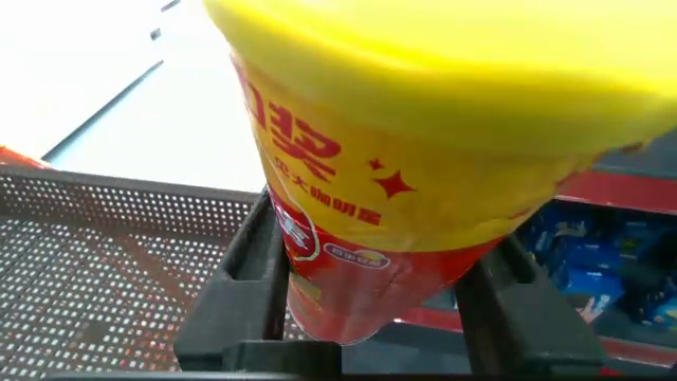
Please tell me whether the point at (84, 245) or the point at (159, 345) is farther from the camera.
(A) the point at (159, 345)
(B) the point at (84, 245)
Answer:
(B) the point at (84, 245)
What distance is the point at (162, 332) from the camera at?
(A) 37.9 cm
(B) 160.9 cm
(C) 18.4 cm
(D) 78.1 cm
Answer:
(A) 37.9 cm
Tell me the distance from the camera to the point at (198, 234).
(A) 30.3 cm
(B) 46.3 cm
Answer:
(B) 46.3 cm
